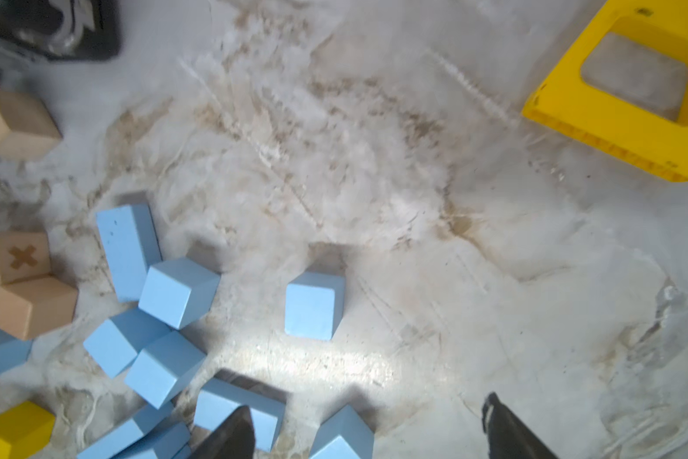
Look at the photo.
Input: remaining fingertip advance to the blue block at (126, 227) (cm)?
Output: Projected onto the approach axis, the distance from the fingertips to the blue block at (126, 227) comes to 12.0cm.
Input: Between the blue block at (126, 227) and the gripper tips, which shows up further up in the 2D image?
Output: The blue block at (126, 227) is further up in the 2D image.
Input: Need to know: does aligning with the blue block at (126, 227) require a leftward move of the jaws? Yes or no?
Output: Yes.
